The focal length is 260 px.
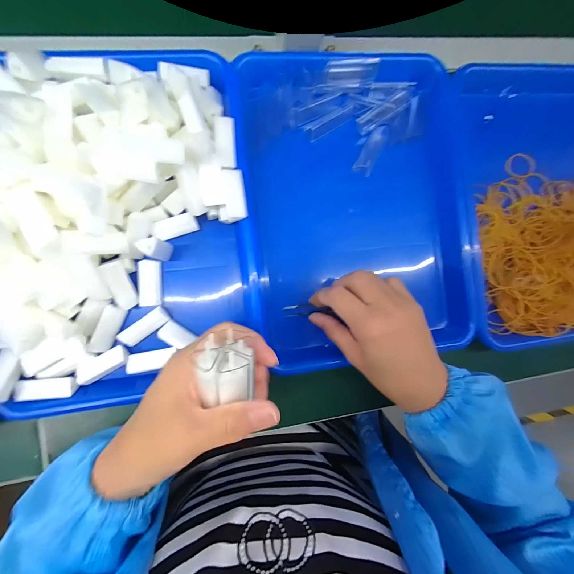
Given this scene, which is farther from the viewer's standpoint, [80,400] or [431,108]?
[431,108]

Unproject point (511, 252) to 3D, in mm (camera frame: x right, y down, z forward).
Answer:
(271, -42, 314)

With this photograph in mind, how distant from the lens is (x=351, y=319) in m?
0.23

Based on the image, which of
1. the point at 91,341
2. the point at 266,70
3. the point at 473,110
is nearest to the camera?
the point at 91,341

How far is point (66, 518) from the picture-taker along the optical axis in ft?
0.53

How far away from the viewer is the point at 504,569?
171 millimetres

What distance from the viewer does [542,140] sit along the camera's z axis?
1.075 feet

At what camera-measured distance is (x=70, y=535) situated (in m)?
0.16

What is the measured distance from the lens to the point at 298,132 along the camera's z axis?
289 mm

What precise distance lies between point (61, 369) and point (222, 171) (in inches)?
9.53

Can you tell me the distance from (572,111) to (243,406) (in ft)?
1.67

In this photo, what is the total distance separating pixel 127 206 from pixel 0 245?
0.09m

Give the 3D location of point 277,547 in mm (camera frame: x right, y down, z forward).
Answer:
(-6, 175, 174)

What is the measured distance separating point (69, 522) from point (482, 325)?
0.39 m

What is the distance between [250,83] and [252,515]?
387 millimetres

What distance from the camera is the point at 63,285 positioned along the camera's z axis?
0.734 feet

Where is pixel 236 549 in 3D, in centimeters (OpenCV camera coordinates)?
(-3.4, 17.3, 17.1)

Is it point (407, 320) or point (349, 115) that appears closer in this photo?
point (407, 320)

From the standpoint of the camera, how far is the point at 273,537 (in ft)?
0.59

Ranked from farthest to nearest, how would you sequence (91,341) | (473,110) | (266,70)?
(473,110), (266,70), (91,341)

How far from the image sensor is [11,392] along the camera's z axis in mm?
234

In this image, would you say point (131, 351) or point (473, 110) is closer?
point (131, 351)

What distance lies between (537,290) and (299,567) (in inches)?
13.93
